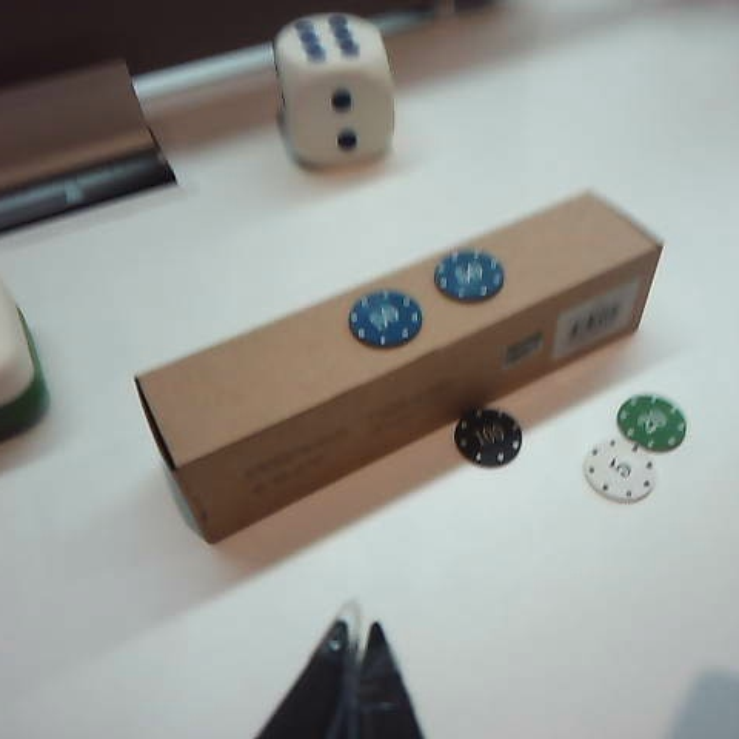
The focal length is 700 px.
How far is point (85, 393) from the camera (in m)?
0.423
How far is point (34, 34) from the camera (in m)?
0.548
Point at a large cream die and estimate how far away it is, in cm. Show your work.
Pixel: (330, 91)
Opposite edges: (280, 95), (393, 86)
Size in pixels = sqrt((393 - 280)**2 + (95 - 86)**2) = 113 px
True size ~ 8.5 cm
Depth = focal length * true size / size in pixels = 700 * 8.5 / 113 = 52.7 cm
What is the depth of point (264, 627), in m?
0.333
